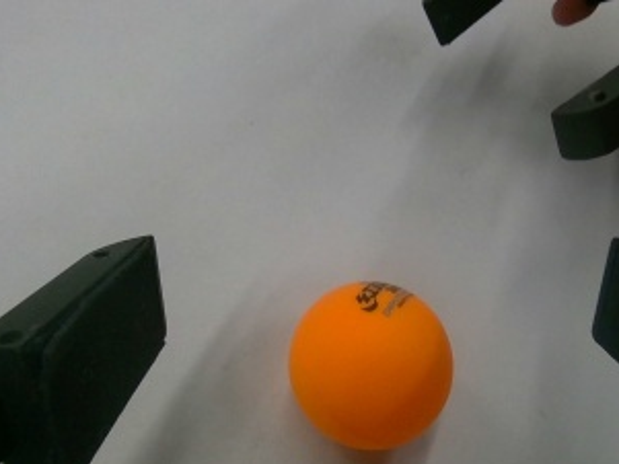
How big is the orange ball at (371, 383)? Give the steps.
Real size ≈ 3.6 cm
Edge pixels: (371, 284), (371, 448)
Size in the image = 448 - 284 = 164 px
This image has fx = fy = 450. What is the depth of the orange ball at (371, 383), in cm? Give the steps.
Depth = focal length * real size / size in the image = 450 * 3.6 / 164 = 9.9 cm
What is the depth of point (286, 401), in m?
0.121
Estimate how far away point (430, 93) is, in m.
0.210
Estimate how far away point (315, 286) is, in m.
0.143
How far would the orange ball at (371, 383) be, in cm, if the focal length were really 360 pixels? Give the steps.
Depth = focal length * real size / size in the image = 360 * 3.6 / 164 = 7.9 cm
